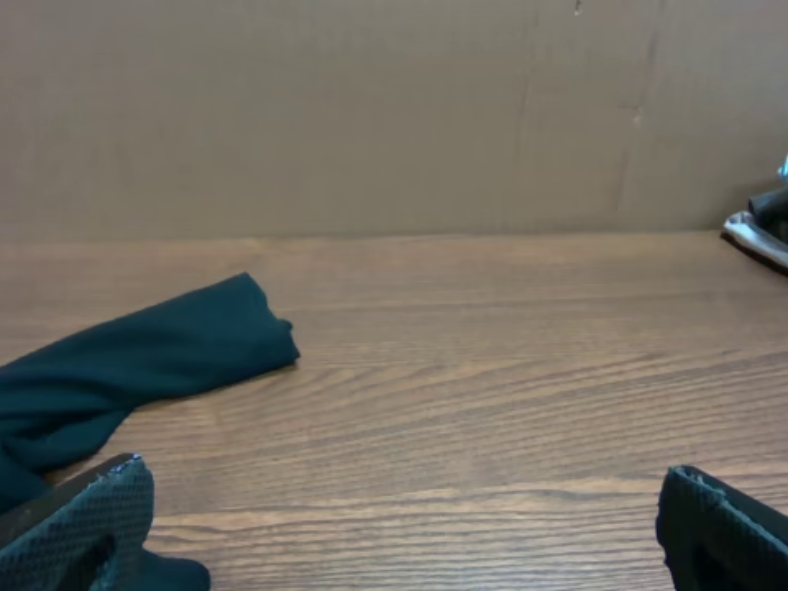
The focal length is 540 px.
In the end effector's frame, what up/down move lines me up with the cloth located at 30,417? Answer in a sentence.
The up/down move of the end effector in its own frame that lines it up with the cloth located at 30,417 is 13.2 cm down.
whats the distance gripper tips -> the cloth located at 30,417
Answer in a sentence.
The cloth located at 30,417 sits 32.0 cm from the gripper's fingertips.
